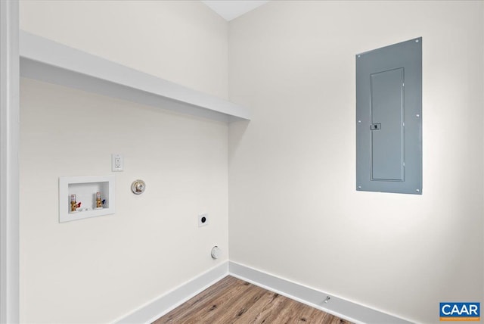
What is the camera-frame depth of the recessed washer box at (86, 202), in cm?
137.5
